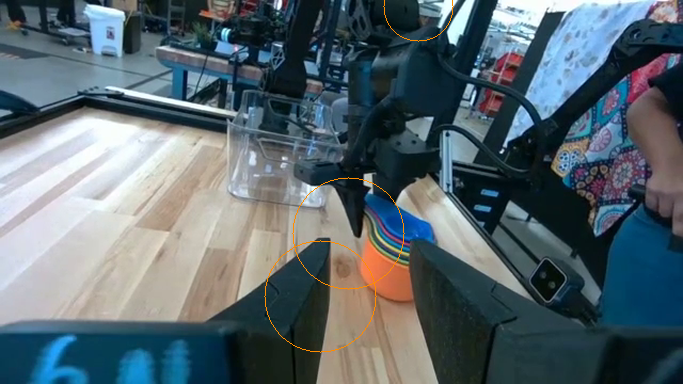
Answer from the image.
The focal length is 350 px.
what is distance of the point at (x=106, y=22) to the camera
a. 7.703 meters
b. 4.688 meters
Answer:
b. 4.688 meters
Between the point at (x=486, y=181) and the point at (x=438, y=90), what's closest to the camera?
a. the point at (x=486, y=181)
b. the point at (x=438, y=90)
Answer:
b. the point at (x=438, y=90)
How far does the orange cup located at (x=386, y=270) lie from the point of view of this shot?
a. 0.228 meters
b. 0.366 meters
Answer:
b. 0.366 meters
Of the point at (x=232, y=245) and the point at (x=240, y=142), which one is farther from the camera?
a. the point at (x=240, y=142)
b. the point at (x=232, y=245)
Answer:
a. the point at (x=240, y=142)
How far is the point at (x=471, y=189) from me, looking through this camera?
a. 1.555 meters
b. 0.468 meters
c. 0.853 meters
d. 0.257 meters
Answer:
c. 0.853 meters
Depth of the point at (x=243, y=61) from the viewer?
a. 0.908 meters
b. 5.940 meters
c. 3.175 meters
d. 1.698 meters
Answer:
d. 1.698 meters
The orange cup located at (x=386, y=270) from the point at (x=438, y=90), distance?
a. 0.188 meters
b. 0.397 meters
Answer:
a. 0.188 meters
